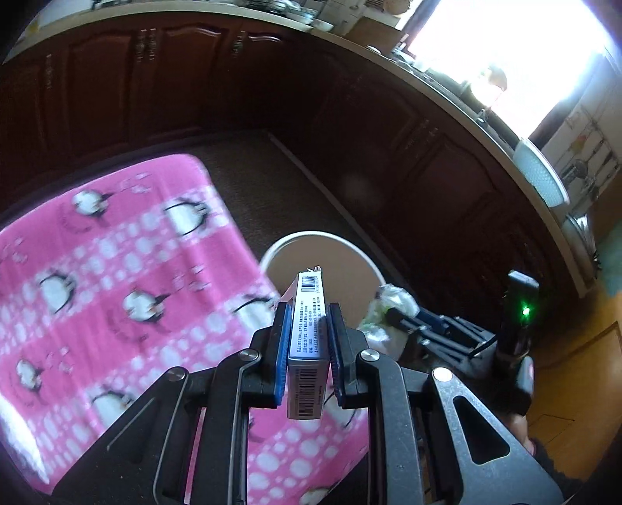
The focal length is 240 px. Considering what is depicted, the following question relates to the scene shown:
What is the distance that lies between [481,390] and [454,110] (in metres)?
0.906

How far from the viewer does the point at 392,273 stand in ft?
3.793

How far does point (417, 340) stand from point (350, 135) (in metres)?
1.052

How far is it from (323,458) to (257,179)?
1.211 m

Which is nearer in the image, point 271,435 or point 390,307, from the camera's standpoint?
point 271,435

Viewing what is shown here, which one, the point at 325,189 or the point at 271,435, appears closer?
the point at 271,435

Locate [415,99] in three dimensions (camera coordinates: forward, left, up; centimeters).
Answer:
(72.8, -42.3, 60.9)

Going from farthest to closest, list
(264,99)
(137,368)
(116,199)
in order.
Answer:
(264,99) > (116,199) > (137,368)

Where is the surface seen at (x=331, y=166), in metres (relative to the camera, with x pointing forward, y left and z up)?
(1.179, -0.121, 0.451)

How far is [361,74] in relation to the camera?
82.9 cm

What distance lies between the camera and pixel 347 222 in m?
1.258

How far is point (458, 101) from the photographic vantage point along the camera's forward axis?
97.2 cm

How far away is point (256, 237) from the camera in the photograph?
1.002 metres

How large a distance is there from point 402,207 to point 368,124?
0.402 meters

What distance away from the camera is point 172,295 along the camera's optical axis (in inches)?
8.78

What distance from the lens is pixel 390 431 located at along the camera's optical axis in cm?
4.5

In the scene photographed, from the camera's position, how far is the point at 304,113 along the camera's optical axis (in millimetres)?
1146

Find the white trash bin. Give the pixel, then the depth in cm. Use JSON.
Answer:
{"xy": [342, 243], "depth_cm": 49.9}
